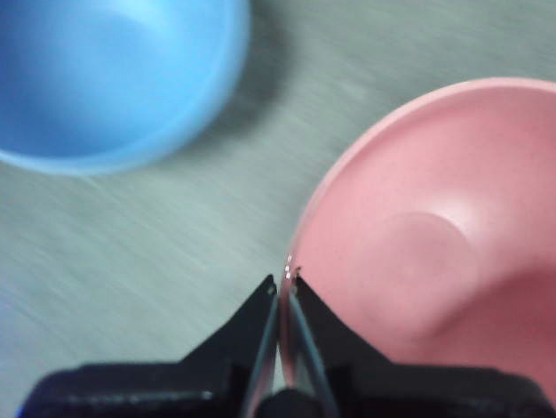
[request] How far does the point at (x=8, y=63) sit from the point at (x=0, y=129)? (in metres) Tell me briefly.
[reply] The real-world distance between the point at (x=0, y=129) and the point at (x=8, y=63) is approximately 0.050 m.
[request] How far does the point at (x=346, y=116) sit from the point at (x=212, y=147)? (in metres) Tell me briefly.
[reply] The real-world distance between the point at (x=212, y=147) and the point at (x=346, y=116) is approximately 0.091 m.
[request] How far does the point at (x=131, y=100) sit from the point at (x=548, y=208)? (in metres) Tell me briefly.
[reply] The real-world distance between the point at (x=548, y=208) and the point at (x=131, y=100) is approximately 0.214 m.
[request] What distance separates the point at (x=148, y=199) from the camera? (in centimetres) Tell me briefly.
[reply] The distance from the camera to the point at (x=148, y=199) is 24.5 cm.
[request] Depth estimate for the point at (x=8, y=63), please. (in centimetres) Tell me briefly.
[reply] The depth of the point at (x=8, y=63) is 20.6 cm.
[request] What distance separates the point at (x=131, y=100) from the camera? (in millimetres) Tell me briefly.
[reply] In this image, the depth of the point at (x=131, y=100) is roughly 233 mm.
